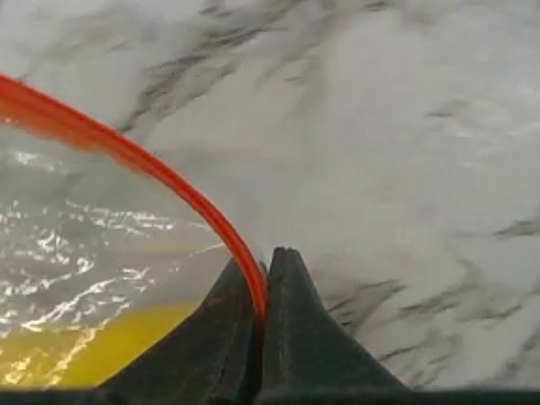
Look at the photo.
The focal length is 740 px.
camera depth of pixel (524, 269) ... 0.26 m.
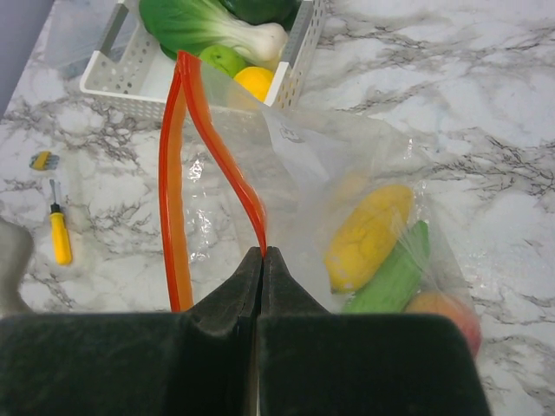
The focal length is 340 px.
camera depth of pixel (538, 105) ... 0.34 m.
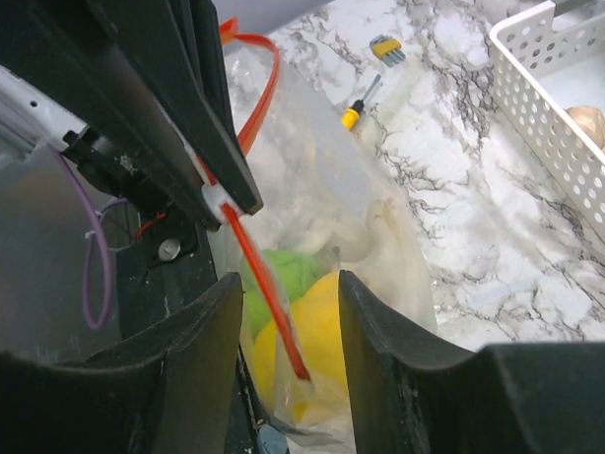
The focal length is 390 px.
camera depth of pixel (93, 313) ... 0.46 m.
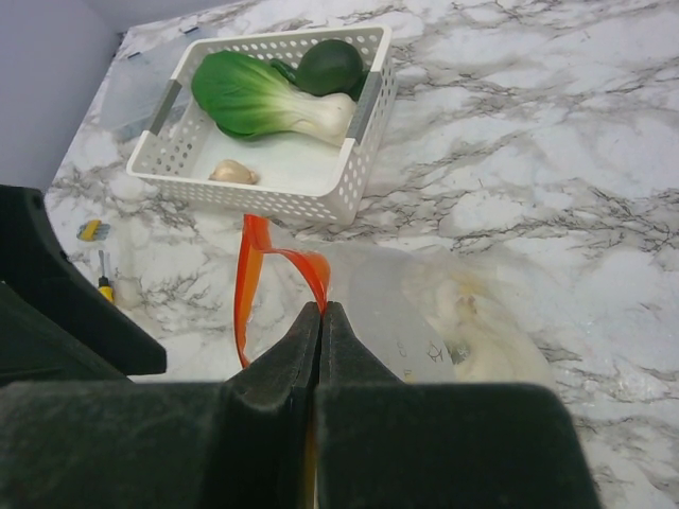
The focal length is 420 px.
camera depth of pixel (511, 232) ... 0.39 m.
